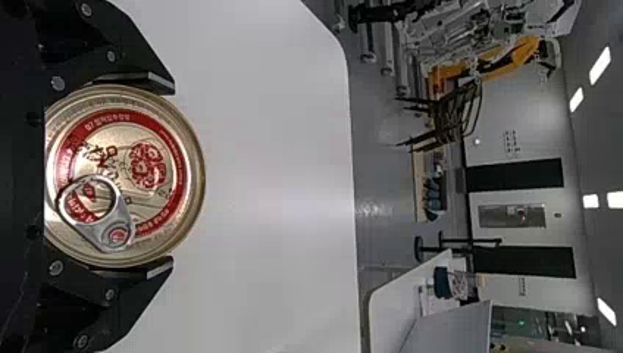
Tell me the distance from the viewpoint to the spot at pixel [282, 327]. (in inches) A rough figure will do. About 10 inches.
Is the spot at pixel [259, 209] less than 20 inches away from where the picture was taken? Yes.
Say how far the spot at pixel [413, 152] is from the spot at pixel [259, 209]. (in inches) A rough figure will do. About 171 inches.
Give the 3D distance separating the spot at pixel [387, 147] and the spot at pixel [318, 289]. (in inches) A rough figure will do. About 133 inches.
